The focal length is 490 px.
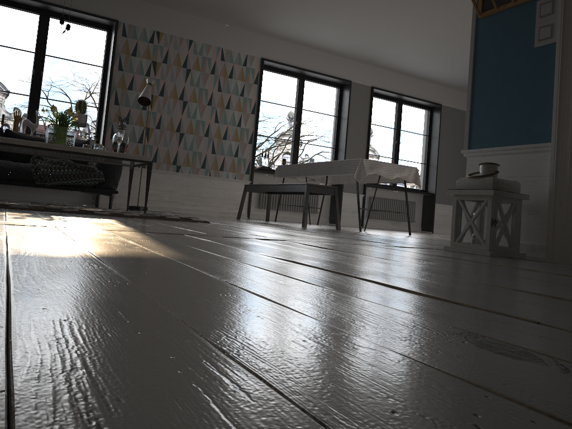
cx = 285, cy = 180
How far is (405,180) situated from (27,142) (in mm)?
3848

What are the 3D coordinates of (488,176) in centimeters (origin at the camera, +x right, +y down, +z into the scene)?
(104, -2, 255)

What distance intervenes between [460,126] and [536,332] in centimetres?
1042

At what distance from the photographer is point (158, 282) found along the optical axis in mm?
744

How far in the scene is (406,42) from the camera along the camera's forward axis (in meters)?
7.83

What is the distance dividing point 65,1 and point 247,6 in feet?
8.00

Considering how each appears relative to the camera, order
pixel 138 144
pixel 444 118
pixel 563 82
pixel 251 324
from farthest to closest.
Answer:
pixel 444 118
pixel 138 144
pixel 563 82
pixel 251 324

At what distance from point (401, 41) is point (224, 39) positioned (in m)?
2.79

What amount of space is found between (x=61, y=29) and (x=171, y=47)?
3.30 meters

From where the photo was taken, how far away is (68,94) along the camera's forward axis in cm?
3520

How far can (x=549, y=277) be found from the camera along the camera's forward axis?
1.46m

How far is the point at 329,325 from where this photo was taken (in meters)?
0.54

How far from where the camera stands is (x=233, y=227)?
3390 mm

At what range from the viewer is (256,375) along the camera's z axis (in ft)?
1.18

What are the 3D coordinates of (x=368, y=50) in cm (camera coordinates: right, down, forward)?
(140, -221, 838)

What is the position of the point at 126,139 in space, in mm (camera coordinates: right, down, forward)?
(-1493, -382, 4625)

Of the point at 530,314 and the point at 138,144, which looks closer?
the point at 530,314

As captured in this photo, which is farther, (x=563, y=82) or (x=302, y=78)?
(x=302, y=78)

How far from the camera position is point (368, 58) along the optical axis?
28.8 feet

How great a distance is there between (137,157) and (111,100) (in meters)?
3.13

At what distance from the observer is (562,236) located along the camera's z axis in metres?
2.39

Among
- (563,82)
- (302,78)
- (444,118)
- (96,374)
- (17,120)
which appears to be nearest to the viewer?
(96,374)

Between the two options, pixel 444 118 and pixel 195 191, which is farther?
pixel 444 118
